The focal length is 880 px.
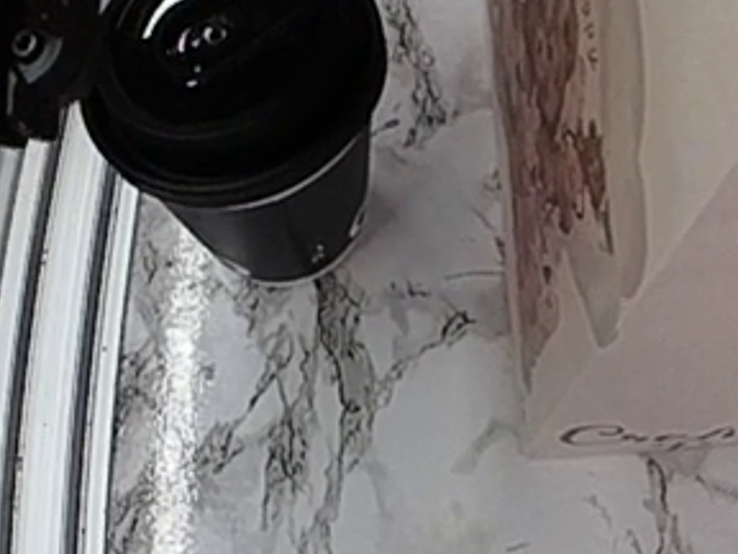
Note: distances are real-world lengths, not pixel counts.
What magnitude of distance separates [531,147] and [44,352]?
211 millimetres

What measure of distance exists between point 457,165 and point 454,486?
0.13 m

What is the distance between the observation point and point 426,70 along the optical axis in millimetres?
367

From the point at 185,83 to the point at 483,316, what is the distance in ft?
0.49

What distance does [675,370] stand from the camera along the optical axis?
187mm

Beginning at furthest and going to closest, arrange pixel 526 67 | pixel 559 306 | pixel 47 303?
pixel 47 303 > pixel 526 67 > pixel 559 306

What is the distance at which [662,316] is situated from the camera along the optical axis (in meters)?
0.15

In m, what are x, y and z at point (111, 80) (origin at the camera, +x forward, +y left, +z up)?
(0.231, 0.070, 0.054)

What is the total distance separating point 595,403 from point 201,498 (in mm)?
158

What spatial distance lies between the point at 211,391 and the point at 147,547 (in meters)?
0.06

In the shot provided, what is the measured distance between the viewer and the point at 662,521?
0.30 meters

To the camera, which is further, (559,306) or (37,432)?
(37,432)

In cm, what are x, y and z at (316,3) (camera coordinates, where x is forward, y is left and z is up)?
(23.1, 1.5, 7.3)

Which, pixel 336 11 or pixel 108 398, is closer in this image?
pixel 336 11

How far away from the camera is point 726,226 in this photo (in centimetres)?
11.7

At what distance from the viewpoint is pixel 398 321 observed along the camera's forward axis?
329mm

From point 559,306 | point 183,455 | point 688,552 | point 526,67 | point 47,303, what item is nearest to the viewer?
point 559,306

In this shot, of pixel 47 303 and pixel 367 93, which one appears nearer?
pixel 367 93

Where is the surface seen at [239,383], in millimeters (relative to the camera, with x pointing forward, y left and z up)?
(325, 48, -39)

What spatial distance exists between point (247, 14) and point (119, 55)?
0.04m

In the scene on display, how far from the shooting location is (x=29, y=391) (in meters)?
0.33

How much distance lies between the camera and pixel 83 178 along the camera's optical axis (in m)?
0.36

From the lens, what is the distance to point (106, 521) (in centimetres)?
31.2
